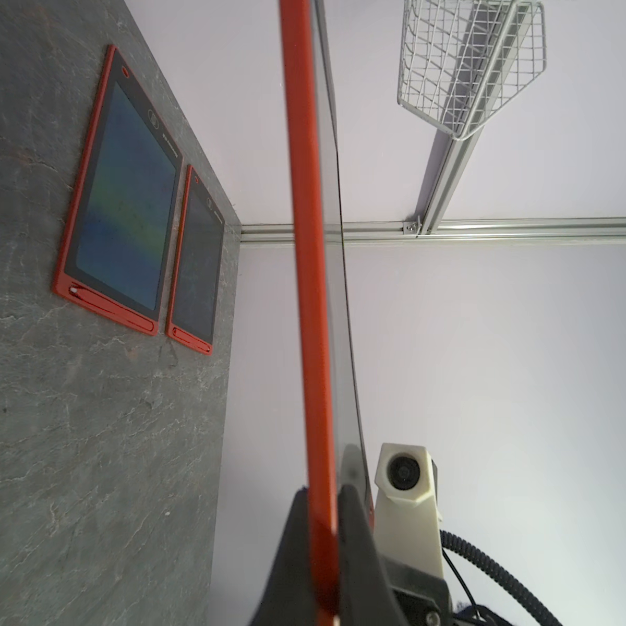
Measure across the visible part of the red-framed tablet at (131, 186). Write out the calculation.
Actual size ≈ 22.4 cm
Edges: (103, 316), (150, 100)
Size in the image = sqrt((150 - 103)^2 + (316 - 100)^2) = 221 px
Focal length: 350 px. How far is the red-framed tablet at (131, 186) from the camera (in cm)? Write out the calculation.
Depth = focal length * actual size / size in the image = 350 * 22.4 / 221 = 35.5 cm
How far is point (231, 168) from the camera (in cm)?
59.2
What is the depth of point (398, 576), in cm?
16.1
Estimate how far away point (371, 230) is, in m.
0.761
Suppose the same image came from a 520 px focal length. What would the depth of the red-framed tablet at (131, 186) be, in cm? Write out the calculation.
Depth = focal length * actual size / size in the image = 520 * 22.4 / 221 = 52.7 cm
